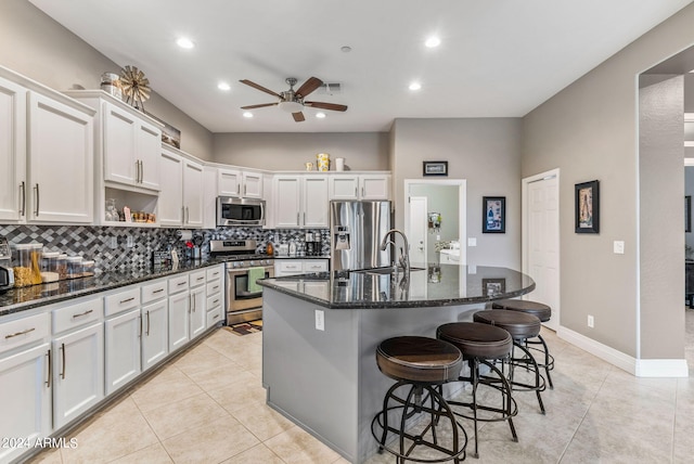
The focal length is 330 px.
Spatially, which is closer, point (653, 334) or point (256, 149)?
point (653, 334)

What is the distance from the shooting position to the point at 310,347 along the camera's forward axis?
81.1 inches

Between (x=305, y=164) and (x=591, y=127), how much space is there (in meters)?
3.94

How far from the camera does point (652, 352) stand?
9.46 ft

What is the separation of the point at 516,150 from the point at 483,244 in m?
1.47

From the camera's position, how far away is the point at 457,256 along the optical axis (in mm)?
5641

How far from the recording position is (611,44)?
2959 mm

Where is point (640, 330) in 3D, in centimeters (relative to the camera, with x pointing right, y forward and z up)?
(261, 291, -87)

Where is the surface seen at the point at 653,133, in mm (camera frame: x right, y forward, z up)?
(2716, 2898, 870)

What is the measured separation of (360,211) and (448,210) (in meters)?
3.47

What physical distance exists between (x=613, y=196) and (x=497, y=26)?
1969 millimetres

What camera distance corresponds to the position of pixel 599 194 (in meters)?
3.34

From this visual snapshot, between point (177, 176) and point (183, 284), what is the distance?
4.34 feet

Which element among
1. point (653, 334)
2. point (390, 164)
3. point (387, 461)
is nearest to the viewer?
point (387, 461)

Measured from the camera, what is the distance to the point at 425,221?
290 inches

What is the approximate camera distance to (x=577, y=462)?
1818 millimetres

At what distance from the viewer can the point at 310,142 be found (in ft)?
18.4

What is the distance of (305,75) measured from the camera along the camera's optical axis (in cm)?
350

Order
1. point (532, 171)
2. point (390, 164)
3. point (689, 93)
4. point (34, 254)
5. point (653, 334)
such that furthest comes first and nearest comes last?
point (390, 164)
point (532, 171)
point (689, 93)
point (653, 334)
point (34, 254)

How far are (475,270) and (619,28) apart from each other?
2.34 m

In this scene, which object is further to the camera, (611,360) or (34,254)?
(611,360)

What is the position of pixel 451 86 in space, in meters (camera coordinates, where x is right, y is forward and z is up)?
(1.21, 3.78, 1.69)

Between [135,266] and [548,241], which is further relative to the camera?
[548,241]
